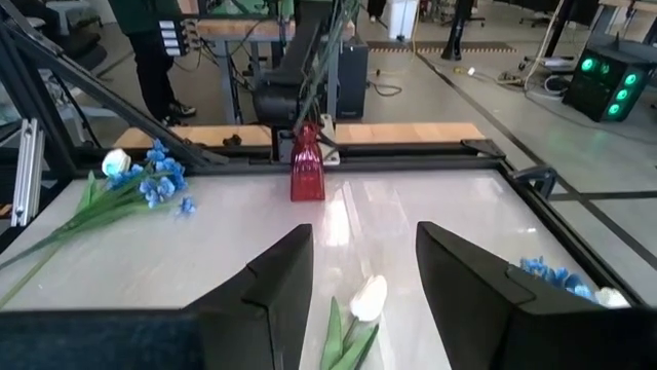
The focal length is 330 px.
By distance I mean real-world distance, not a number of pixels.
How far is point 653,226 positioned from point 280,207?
2185 millimetres

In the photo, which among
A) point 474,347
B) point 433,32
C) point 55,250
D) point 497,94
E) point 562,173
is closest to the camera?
point 474,347

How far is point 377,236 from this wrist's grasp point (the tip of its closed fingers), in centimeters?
35.1

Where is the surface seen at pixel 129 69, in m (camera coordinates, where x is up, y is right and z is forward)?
(1.179, -2.038, 3.394)

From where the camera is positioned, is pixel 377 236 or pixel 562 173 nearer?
pixel 377 236

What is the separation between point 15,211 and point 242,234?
12.61 inches

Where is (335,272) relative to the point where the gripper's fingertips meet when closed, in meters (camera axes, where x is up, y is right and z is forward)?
(-0.088, -0.002, 0.290)

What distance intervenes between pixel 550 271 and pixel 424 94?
317.8 centimetres

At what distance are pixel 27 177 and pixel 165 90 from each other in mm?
2084

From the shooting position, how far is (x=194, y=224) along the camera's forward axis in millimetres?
466

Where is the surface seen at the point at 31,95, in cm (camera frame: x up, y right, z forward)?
(12.5, -41.8, 46.4)

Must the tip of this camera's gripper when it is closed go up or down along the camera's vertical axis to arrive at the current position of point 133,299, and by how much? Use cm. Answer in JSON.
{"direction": "down", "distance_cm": 10.9}

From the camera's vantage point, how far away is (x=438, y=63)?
4.151 m

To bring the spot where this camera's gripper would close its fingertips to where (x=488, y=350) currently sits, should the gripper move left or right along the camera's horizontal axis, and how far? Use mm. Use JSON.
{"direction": "right", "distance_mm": 22}

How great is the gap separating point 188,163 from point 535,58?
172.87 inches

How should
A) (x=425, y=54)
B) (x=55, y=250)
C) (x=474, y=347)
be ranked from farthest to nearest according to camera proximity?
(x=425, y=54), (x=55, y=250), (x=474, y=347)

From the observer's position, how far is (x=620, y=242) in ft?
5.411

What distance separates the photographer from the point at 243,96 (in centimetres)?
220.9

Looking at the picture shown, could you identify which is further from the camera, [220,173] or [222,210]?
[220,173]

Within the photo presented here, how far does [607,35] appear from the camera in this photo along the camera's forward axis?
2884mm

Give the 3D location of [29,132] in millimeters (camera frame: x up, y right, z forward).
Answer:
(76, -438, 483)

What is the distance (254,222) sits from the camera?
47.3 cm

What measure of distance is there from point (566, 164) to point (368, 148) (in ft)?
7.399

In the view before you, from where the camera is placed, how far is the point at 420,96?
3.251m

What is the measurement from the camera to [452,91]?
3.337m

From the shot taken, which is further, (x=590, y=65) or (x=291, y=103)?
(x=590, y=65)

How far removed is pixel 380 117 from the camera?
2810 millimetres
